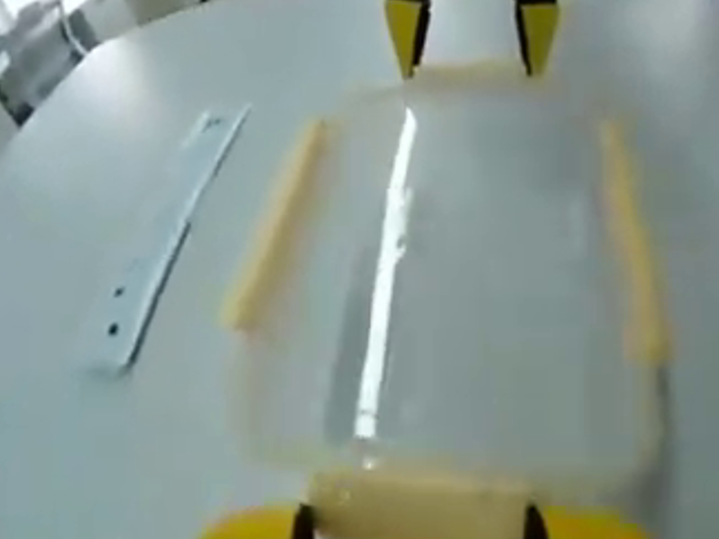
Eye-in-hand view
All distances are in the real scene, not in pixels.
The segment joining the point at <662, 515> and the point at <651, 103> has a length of 308 mm.
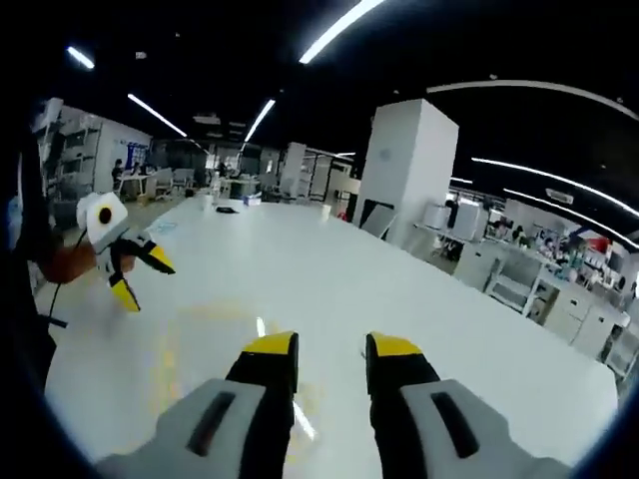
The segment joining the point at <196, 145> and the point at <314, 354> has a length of 7224 mm.
